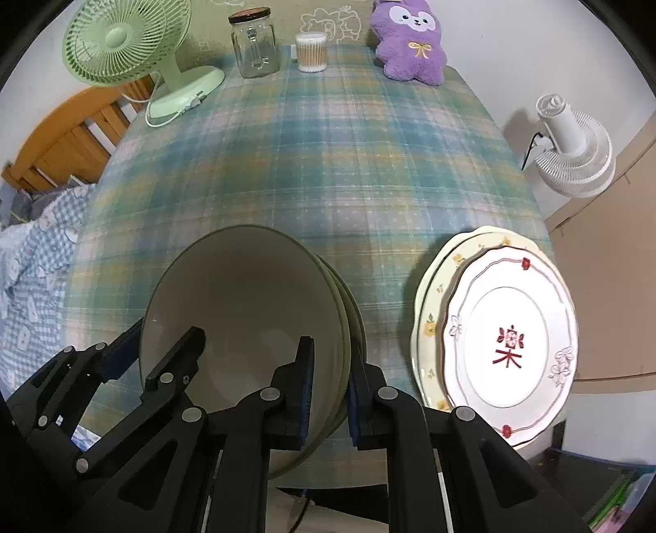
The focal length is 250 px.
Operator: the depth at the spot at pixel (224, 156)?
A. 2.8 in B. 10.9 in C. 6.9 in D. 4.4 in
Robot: B.
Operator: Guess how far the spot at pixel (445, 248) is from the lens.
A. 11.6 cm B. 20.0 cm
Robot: B.
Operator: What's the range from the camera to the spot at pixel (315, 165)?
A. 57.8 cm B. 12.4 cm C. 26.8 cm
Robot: C.
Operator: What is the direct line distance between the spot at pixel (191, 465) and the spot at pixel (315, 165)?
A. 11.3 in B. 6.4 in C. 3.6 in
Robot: A.
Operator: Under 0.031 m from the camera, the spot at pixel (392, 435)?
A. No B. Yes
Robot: A.
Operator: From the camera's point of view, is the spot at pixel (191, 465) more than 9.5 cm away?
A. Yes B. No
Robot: B.
